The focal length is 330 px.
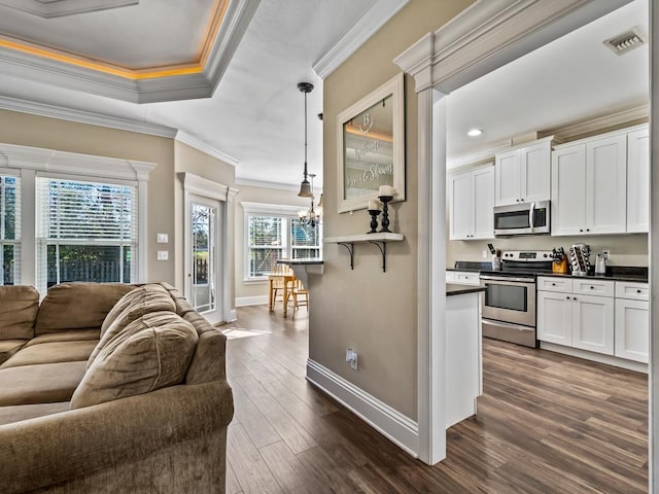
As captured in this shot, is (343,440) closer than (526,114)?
Yes

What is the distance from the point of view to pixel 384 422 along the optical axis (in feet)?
6.79

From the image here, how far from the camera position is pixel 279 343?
4.10m

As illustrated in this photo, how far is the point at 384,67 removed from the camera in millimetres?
2164

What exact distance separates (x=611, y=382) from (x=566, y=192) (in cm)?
214

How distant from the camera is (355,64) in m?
2.44

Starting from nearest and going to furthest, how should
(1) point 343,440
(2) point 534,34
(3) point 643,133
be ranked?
1. (2) point 534,34
2. (1) point 343,440
3. (3) point 643,133

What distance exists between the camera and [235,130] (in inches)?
165

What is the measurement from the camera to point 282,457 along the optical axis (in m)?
1.83

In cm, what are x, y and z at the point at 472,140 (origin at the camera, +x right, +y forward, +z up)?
(198, 451, 148)

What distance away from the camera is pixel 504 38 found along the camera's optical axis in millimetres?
1461

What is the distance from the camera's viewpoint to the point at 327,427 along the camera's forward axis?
2.14 meters

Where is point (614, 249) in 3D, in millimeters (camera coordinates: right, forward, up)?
(3248, 3711, -29)

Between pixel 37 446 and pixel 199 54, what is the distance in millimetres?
3204

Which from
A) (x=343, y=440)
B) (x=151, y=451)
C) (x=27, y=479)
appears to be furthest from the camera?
(x=343, y=440)

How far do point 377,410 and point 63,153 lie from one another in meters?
4.04

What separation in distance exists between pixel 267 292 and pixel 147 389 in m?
6.18

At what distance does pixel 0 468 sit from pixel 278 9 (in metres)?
2.51

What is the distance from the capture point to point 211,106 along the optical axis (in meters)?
3.49

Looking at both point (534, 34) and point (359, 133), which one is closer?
point (534, 34)

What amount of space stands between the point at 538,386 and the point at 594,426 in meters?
0.64

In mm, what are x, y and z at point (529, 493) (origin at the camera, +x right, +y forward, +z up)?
(961, 1561, -1183)

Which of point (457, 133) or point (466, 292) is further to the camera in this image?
point (457, 133)
